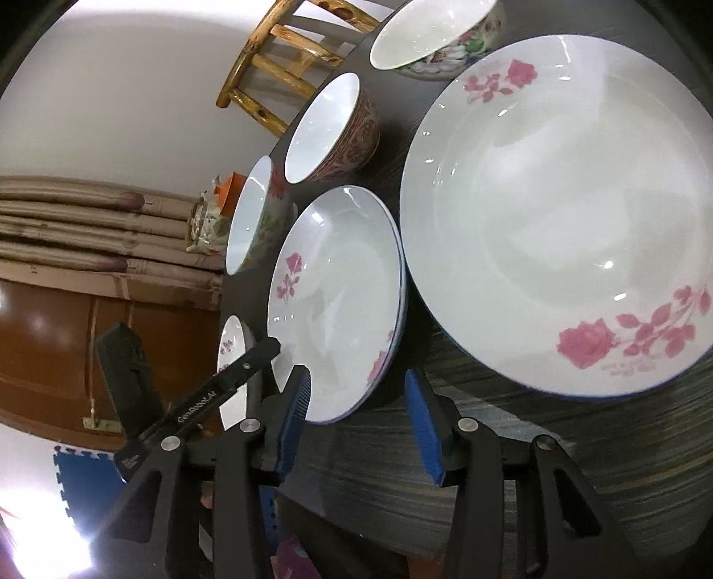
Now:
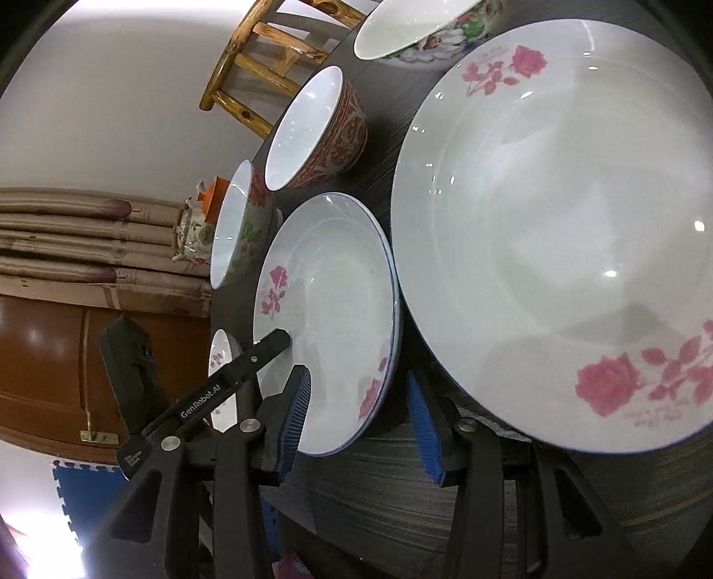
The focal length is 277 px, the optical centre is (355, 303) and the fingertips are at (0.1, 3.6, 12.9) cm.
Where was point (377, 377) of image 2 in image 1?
[383, 349]
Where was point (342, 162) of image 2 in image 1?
[357, 160]
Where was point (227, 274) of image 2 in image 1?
[244, 261]
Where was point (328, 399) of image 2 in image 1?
[338, 373]
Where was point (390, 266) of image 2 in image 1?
[401, 249]
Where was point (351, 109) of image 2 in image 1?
[366, 113]
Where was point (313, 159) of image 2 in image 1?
[332, 156]
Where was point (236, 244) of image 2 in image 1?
[255, 232]
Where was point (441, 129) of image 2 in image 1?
[444, 132]
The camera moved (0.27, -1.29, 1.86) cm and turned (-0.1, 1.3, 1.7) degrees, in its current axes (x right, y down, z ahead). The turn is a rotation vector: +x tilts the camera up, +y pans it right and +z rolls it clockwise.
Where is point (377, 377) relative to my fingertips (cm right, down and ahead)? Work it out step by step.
Match in image 1: (383, 349)
Lens distortion: too large to triangulate
Depth ≈ 14.3 cm
Right of the camera ≈ 1.2 cm
Down from the camera ≈ 4.0 cm
From the fingertips = (right, down, depth) - fingertips = (1.2, 4.0, 14.3) - (0.1, 3.6, 12.9) = (1.1, 0.4, 1.4) cm
Between the fingers? maybe
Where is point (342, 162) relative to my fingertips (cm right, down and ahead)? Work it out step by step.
Match in image 1: (357, 160)
Lens distortion: small
Corrected for the turn = (357, 160) rotated by (0.1, -1.3, -1.7) degrees = (346, 159)
Disparity in x = 346 - 342 = 4 px, too small to triangulate
Depth ≈ 18.2 cm
Right of the camera ≈ -0.9 cm
Down from the camera ≈ -10.2 cm
From the fingertips = (right, down, depth) - fingertips = (-0.9, -10.2, 18.2) - (0.1, 3.6, 12.9) = (-1.0, -13.8, 5.3) cm
Between the fingers? no
